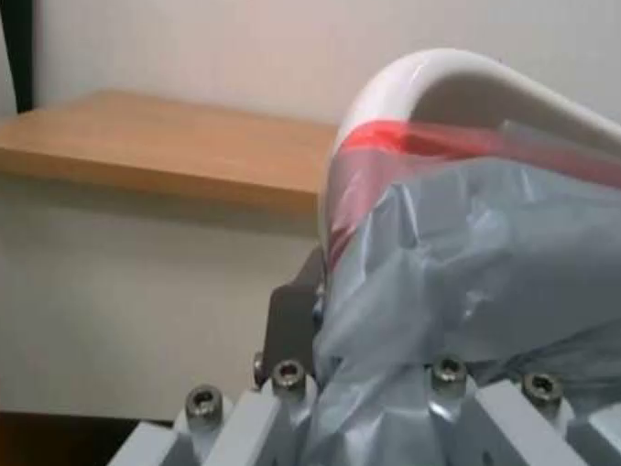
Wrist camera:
the spot at pixel 273,178 depth value (m):
0.345
the spot at pixel 94,108/the spot at pixel 54,30 farther from lens:
spot at pixel 54,30
the spot at pixel 364,11 minus the spot at pixel 147,132 depth (m):
0.215
depth reading for the spot at pixel 376,30 (m):
0.632
distance camera to the spot at pixel 106,138 (m):
0.362
